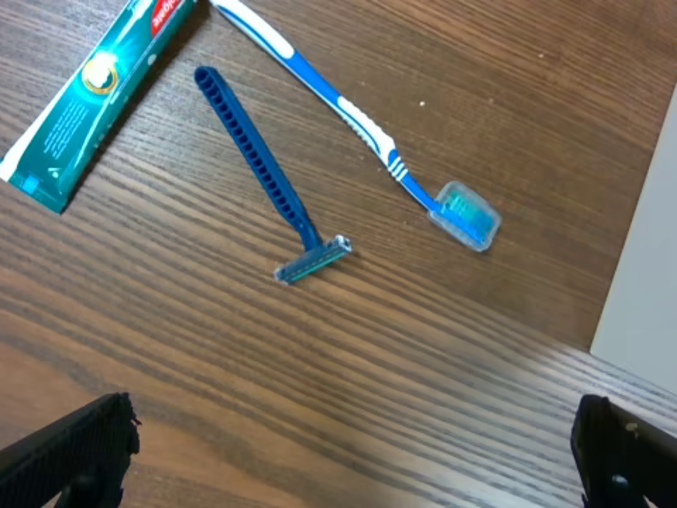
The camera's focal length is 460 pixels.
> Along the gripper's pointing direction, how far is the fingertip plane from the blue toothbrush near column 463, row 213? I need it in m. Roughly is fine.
0.15 m more.
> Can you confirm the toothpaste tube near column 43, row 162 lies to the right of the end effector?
no
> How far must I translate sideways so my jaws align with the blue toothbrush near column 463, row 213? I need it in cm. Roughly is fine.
Something like 6 cm to the right.
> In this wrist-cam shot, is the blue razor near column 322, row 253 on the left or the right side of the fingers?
From what I can see, left.
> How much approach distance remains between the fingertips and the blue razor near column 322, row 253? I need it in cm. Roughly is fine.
Still 13 cm.
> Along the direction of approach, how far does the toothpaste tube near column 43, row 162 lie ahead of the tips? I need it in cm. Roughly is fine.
Around 14 cm forward.
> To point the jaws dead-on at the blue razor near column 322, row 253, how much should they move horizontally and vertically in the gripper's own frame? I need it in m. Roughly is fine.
Move 0.02 m to the left and 0.03 m down.
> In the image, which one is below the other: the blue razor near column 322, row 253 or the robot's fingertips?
The robot's fingertips appear below the blue razor near column 322, row 253 in the image.
